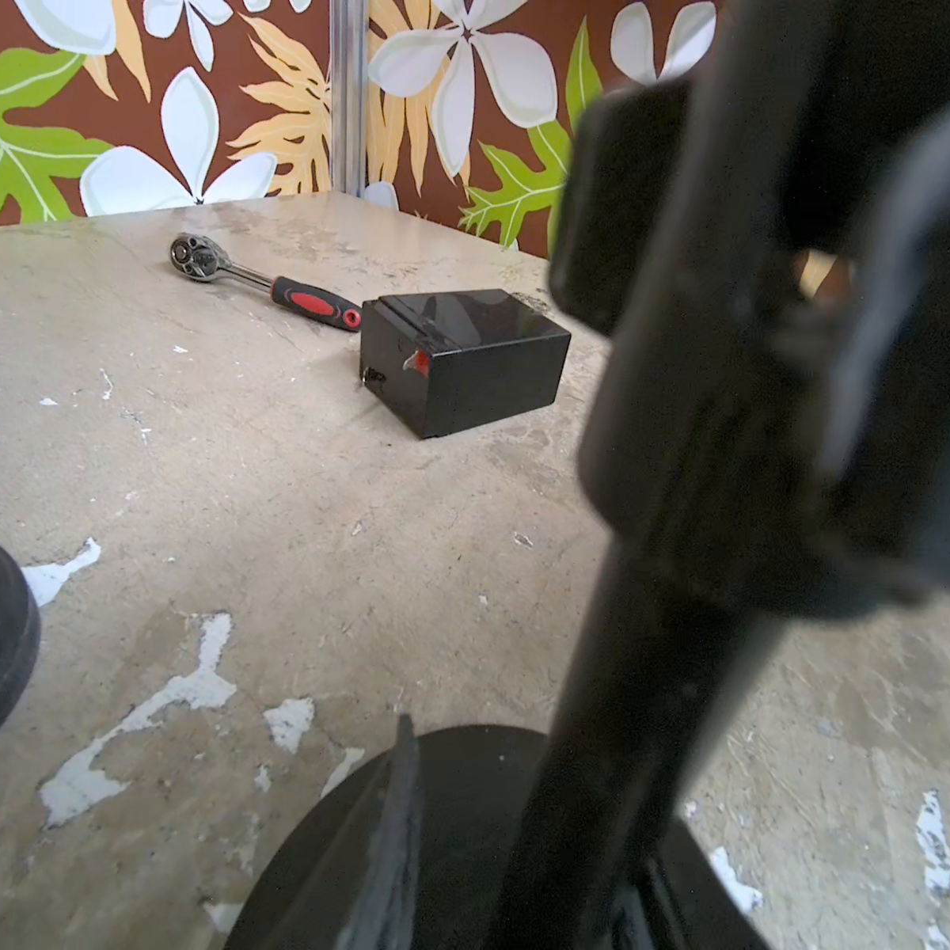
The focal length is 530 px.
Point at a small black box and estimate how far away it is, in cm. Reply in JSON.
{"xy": [469, 363], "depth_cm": 26.8}
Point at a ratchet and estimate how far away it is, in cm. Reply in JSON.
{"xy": [255, 283], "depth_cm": 36.8}
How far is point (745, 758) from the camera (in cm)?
17.4
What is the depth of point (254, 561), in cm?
19.6
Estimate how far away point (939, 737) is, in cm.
19.6
